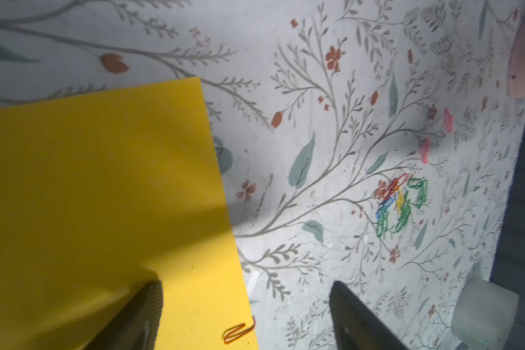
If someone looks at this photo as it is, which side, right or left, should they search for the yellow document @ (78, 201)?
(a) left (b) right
a
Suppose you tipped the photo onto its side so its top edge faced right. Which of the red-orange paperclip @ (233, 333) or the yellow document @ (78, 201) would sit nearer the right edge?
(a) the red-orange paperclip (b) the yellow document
b
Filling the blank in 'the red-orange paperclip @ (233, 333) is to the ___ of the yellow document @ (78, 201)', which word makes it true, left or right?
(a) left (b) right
b
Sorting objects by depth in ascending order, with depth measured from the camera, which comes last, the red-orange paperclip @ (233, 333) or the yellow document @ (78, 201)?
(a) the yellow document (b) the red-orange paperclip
b
